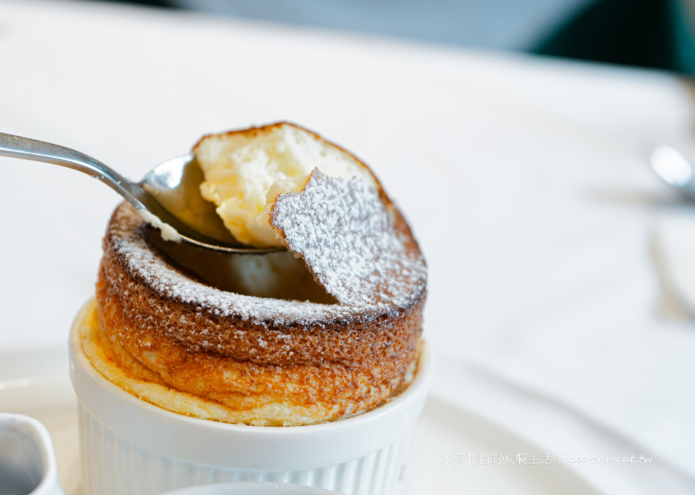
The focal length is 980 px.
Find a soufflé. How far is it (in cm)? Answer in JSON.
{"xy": [266, 301], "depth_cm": 23.7}
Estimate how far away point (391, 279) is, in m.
0.258
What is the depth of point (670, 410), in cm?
33.3
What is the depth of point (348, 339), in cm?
23.7
